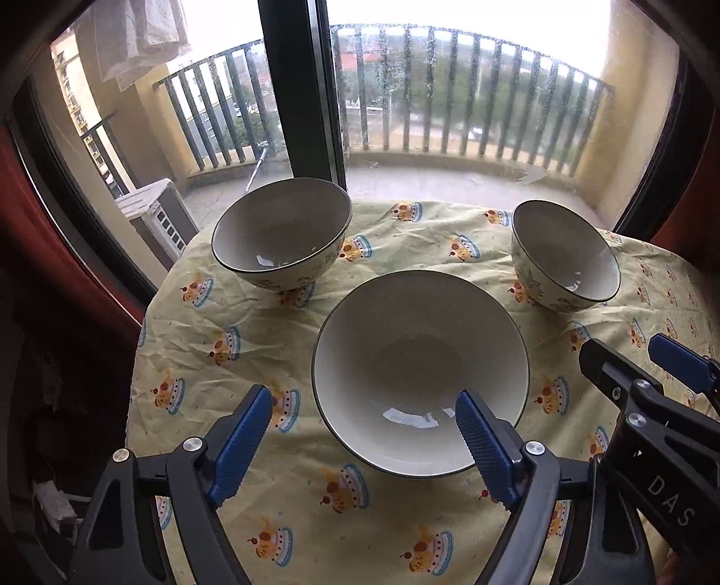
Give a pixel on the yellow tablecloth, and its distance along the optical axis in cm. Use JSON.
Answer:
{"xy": [252, 360], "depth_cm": 23.0}

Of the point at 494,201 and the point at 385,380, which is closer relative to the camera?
the point at 385,380

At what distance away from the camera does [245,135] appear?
164.1cm

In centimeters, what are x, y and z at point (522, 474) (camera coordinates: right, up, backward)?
(4.6, -4.6, -6.1)

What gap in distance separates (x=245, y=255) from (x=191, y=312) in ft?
0.30

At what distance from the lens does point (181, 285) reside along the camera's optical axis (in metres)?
0.27

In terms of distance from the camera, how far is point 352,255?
28.7 centimetres

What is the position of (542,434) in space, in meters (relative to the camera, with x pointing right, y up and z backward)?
(0.150, -0.100, -0.180)

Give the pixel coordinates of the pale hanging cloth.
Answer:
(138, 36)

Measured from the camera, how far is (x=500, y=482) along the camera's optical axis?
0.210 ft

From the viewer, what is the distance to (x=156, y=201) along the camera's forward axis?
952 mm

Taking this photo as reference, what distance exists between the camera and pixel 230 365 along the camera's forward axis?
0.747ft

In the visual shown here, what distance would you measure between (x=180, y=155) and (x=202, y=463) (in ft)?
8.29

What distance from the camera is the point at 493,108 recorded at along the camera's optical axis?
13.69 inches

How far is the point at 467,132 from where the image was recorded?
1.320 feet

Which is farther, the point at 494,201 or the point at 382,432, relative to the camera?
the point at 494,201

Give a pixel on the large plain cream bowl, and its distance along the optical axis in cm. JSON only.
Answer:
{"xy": [419, 356], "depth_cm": 18.9}

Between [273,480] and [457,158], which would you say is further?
[457,158]

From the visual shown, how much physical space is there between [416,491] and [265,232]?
0.883ft

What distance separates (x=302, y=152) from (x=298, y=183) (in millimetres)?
204
